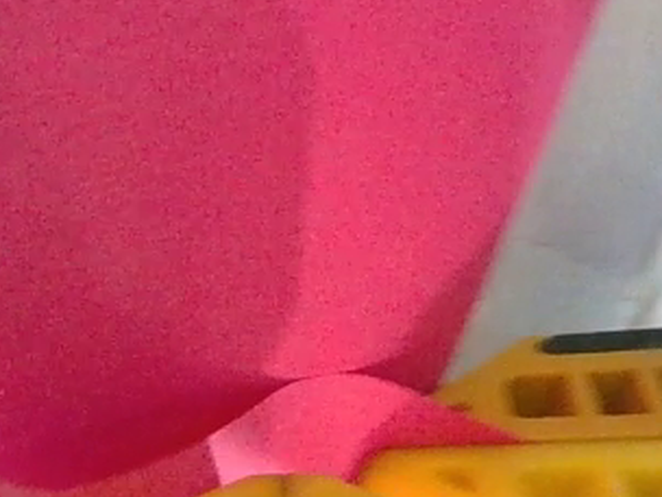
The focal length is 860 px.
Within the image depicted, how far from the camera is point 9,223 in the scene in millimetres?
69

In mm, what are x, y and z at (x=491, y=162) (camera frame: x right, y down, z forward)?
(25, -14, 135)

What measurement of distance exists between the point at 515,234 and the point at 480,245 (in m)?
0.014

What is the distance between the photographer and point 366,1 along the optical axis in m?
0.096

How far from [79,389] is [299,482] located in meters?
0.024

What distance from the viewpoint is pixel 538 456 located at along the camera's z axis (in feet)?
0.415

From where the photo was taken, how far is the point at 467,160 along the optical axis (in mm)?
128

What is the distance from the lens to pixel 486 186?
13.6 centimetres

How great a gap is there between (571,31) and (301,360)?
0.072 metres

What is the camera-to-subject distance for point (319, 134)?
0.321ft

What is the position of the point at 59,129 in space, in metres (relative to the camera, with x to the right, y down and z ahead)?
(-0.023, -0.010, 0.070)

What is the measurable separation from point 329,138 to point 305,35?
1.4 cm

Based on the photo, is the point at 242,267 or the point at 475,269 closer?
the point at 242,267

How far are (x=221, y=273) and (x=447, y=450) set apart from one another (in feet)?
0.176

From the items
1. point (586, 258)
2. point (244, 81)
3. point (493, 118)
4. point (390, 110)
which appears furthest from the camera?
point (586, 258)

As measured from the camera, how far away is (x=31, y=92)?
0.066 meters

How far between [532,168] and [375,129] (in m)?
0.051

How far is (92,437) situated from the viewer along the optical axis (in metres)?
0.086

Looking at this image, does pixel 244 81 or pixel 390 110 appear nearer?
pixel 244 81

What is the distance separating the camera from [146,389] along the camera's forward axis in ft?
0.295

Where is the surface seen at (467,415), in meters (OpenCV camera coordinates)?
(0.020, 0.024, 0.127)

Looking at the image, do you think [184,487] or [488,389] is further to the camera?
[488,389]

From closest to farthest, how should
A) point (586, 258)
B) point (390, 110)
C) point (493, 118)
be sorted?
point (390, 110) < point (493, 118) < point (586, 258)
